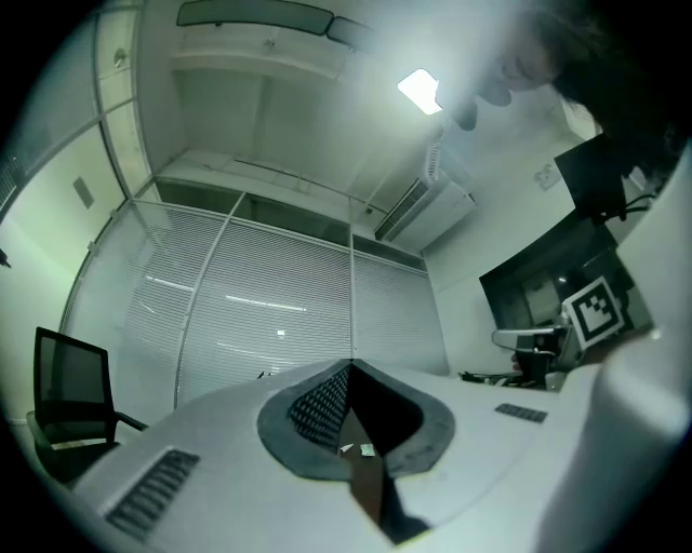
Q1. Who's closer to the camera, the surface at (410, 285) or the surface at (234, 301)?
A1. surface at (234, 301)

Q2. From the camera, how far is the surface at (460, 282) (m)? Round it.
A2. 1.9

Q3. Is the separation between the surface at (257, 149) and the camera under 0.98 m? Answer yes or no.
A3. no

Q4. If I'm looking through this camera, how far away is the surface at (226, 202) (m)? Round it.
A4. 1.4

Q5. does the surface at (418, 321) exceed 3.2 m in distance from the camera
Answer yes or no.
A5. no

